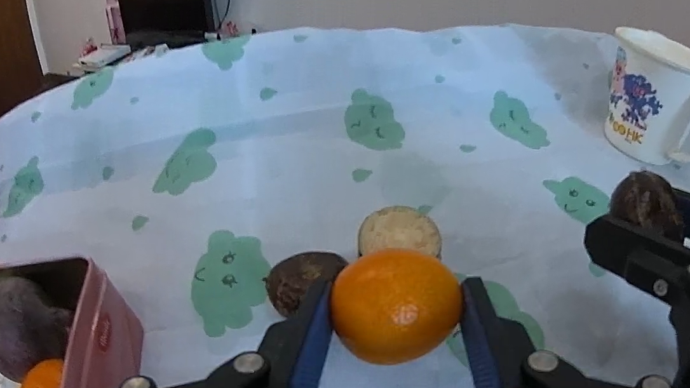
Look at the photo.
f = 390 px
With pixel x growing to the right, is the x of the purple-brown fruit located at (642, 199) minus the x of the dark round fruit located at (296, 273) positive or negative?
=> positive
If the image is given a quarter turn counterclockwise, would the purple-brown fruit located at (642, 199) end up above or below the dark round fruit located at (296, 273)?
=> above
